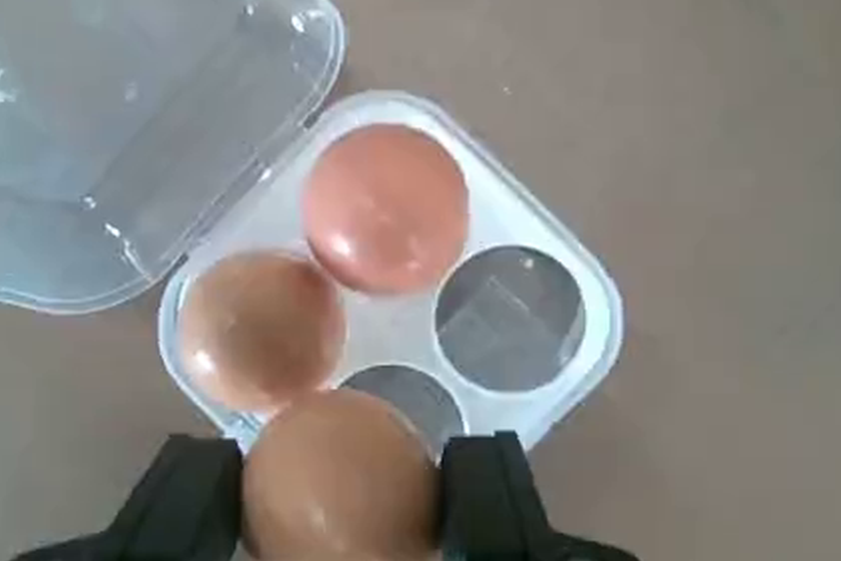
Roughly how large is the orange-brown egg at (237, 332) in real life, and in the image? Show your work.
Real size ≈ 4.3 cm
Edges: (178, 332), (344, 332)
Apparent size = 344 - 178 = 166 px
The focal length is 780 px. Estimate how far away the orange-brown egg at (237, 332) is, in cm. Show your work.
Distance from the camera = focal length · real size / apparent size = 780 · 4.3 / 166 = 20.2 cm
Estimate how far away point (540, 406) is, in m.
0.210
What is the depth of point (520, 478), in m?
0.119
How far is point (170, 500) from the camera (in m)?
0.112
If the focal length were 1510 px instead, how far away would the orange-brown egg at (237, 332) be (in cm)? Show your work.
Distance from the camera = focal length · real size / apparent size = 1510 · 4.3 / 166 = 39.1 cm
